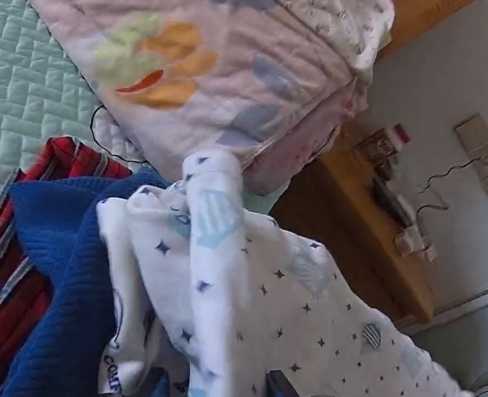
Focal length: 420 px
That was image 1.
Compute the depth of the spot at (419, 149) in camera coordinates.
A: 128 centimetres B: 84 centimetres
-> A
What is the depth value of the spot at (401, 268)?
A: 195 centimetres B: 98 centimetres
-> B
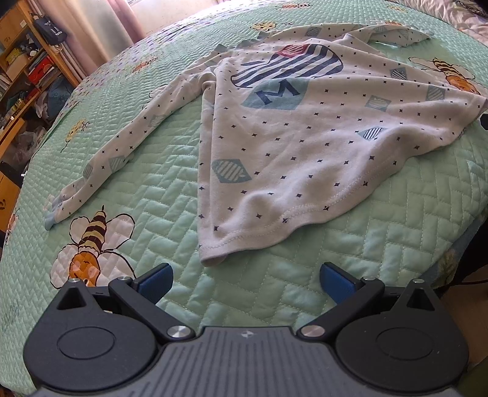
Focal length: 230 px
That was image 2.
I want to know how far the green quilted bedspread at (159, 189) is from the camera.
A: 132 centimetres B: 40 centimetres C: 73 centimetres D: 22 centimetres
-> D
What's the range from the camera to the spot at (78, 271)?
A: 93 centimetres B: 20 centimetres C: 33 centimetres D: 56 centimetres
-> B
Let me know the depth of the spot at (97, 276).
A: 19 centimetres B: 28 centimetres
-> A
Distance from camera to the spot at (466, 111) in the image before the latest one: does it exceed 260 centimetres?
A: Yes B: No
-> B
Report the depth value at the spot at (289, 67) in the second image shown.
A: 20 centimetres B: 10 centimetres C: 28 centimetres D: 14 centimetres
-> C
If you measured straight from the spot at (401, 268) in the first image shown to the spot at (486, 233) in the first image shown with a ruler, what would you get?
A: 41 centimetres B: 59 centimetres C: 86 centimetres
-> B
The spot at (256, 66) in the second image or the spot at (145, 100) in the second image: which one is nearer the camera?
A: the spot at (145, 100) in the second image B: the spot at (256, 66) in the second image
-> B
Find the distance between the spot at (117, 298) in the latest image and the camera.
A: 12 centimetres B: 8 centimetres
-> B
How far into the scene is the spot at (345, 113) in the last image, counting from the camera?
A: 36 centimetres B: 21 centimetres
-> B
